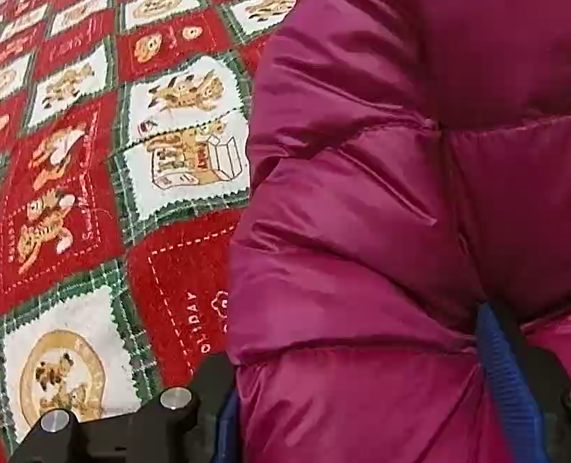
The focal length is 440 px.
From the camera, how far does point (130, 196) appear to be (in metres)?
0.21

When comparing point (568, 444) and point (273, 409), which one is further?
point (273, 409)

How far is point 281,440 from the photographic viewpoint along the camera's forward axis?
84 mm

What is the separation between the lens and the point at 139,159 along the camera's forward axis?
0.735 ft

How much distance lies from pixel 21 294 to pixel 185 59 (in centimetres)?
18.8

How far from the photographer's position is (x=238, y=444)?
8.5 centimetres

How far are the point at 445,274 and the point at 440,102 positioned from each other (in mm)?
47

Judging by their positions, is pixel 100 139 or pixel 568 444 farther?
pixel 100 139

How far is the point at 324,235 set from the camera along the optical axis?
106 mm

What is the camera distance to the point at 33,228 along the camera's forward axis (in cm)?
21.0

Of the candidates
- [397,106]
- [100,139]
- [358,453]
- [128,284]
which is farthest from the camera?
[100,139]

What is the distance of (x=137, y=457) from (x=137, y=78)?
0.882 ft

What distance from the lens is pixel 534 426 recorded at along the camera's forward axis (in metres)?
0.07

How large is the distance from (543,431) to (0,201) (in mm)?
287

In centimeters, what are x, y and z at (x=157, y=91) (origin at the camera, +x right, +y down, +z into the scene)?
(-8.6, -8.8, 26.5)

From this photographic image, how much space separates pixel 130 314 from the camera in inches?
6.61

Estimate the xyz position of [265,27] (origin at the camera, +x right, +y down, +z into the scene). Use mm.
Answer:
(-20, -146, 293)
